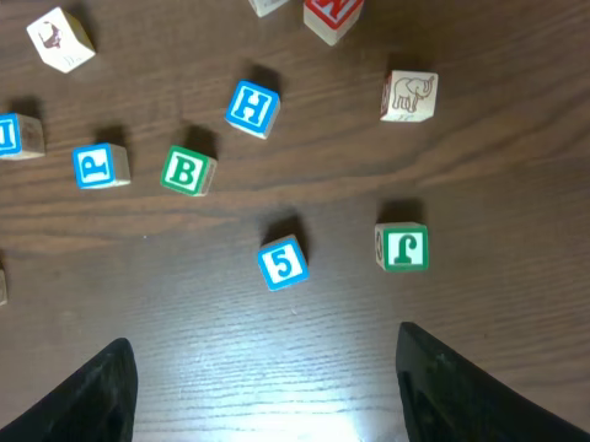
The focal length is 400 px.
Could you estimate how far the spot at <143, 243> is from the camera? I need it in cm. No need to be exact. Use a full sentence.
The z-distance from the camera to the spot at <143, 243> is 32 cm.
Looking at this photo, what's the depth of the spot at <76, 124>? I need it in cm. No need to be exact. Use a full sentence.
The depth of the spot at <76, 124> is 31 cm.
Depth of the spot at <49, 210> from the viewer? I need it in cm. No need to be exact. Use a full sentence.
The spot at <49, 210> sits 31 cm from the camera.
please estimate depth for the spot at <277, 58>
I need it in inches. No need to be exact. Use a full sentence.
In this image, the depth of the spot at <277, 58> is roughly 12 in.
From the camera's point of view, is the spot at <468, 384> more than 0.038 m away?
yes
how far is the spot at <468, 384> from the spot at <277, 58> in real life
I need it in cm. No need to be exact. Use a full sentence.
A string stretched from the spot at <277, 58> to the spot at <468, 384> would measure 28 cm.
